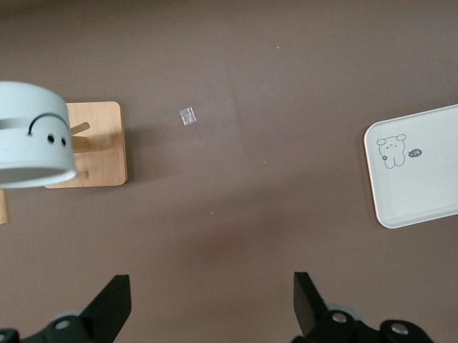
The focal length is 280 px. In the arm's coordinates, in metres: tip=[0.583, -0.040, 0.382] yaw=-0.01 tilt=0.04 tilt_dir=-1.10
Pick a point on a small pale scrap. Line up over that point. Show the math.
Small pale scrap: pixel (188, 117)
Where the gripper would land: (222, 182)
Gap right in the picture ≈ -0.063 m
Gap up in the picture ≈ 0.127 m
Picture right, in the arm's axes = (cos(yaw), sin(yaw)) = (cos(-0.01), sin(-0.01)) = (1.000, -0.010)
Picture up, in the arm's axes = (-sin(yaw), cos(yaw)) = (0.010, 1.000)
Move = gap right × picture right + gap up × picture up = -0.063 × (1.000, -0.010) + 0.127 × (0.010, 1.000) = (-0.062, 0.128) m
Target = tip + move = (0.583, -0.040) + (-0.062, 0.128) = (0.521, 0.088) m
Length of the move = √((-0.062)² + 0.128²) = 0.142 m
Lined up already (within 0.02 m)? 0.142 ≥ 0.02, so no
